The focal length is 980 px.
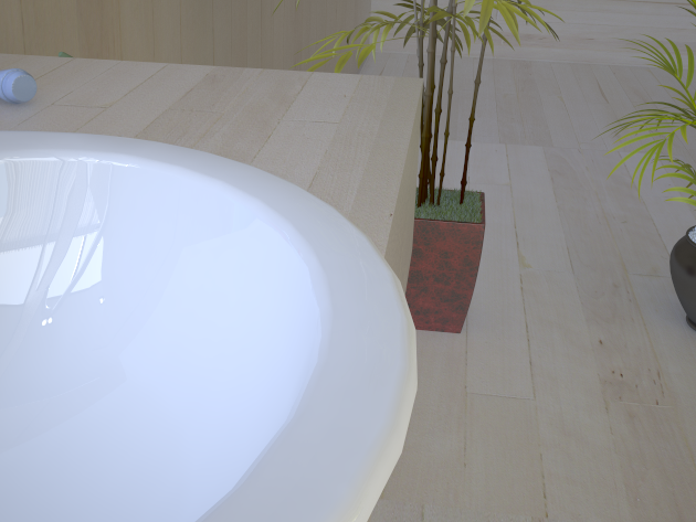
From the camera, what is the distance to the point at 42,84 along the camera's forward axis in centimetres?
85

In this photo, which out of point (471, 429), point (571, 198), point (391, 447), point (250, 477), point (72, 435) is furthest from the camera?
point (571, 198)

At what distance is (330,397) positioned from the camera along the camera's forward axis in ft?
1.22

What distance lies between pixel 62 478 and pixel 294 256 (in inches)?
7.3

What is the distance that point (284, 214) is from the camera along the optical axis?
0.54m

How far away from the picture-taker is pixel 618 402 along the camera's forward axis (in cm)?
189

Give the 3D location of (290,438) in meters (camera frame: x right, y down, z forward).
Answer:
(-0.02, 0.06, 0.34)

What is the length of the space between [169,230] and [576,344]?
5.27 feet

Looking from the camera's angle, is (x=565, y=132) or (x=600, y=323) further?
(x=565, y=132)

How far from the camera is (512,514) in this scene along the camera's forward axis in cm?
157

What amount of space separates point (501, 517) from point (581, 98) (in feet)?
13.1

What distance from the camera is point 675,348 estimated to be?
6.89 feet

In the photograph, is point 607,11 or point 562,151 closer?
point 562,151

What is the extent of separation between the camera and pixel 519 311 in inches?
87.8

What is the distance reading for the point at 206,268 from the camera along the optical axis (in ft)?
1.93

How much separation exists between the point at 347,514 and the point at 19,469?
0.31 metres

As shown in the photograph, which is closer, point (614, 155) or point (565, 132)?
point (614, 155)

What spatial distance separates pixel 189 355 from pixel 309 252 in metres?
0.12

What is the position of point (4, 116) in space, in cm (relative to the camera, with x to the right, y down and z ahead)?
(-27, -11, 75)

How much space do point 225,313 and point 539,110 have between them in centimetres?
457

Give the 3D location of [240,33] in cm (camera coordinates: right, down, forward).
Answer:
(-28, -59, 250)

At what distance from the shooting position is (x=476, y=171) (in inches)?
124

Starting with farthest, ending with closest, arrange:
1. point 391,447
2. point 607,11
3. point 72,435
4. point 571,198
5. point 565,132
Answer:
point 607,11
point 565,132
point 571,198
point 72,435
point 391,447
